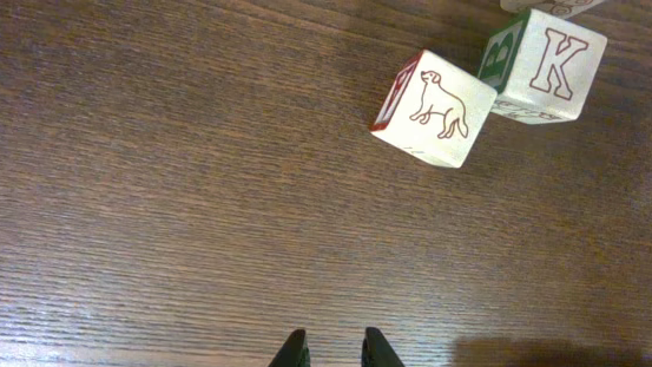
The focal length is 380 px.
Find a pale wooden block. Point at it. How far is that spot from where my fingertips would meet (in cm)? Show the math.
Where the fingertips would meet: at (336, 348), depth ≈ 9.5 cm
Pale wooden block: at (544, 53), depth ≈ 13.0 cm
Ahead = object depth − fingertip depth = 13.0 − 9.5 = 3.5 cm
Right of the fingertips ≈ 7.1 cm
Down from the fingertips ≈ -8.8 cm
Straight-line distance = √(ahead² + right² + down²) = √(3.5² + 7.1² + (-8.8)²) = 11.8 cm
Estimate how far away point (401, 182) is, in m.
0.163
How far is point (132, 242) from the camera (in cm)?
15.5
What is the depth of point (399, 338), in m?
0.175
